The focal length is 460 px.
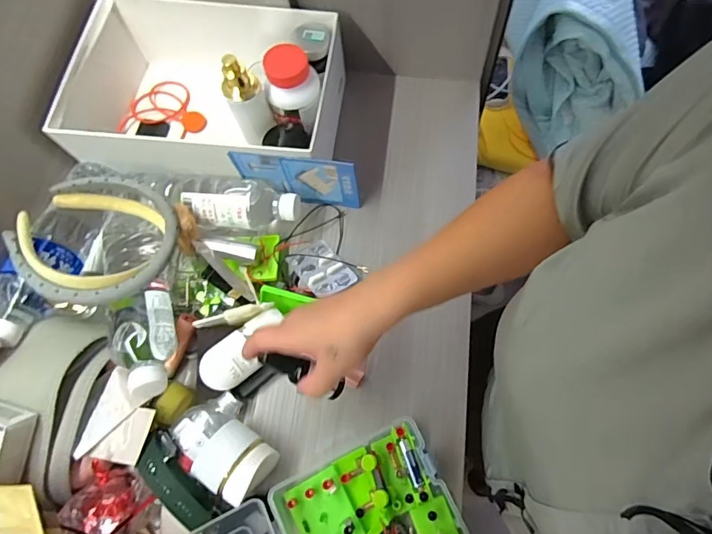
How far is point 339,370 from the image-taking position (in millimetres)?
396

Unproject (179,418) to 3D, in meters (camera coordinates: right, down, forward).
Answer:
(-0.180, 0.157, 0.494)

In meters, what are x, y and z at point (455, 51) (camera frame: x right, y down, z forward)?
(0.143, -0.306, 0.638)

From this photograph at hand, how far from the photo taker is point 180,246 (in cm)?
53.8

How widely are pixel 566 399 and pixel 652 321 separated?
0.209 feet

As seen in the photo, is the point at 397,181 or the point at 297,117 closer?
the point at 297,117

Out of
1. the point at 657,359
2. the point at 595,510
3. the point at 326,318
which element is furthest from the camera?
the point at 326,318

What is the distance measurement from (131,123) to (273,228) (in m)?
0.262

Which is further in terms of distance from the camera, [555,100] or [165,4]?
[555,100]

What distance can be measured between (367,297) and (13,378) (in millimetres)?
346

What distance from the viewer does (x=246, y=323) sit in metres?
0.517

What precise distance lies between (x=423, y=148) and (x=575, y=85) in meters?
0.312

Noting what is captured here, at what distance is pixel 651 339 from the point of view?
18.9 cm

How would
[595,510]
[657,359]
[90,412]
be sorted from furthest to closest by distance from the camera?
[90,412] → [595,510] → [657,359]

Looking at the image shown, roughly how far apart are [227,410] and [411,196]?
42.5cm

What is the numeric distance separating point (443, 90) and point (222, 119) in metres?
0.321

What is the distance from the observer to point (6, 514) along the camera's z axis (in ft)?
1.370

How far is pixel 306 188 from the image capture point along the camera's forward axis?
569mm

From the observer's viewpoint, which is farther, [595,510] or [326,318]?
[326,318]

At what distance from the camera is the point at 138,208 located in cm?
55.5

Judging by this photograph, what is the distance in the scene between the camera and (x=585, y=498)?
22.8 cm

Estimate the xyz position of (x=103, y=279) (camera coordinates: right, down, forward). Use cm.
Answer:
(-24.2, 1.2, 46.9)

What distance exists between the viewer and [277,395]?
1.718 feet
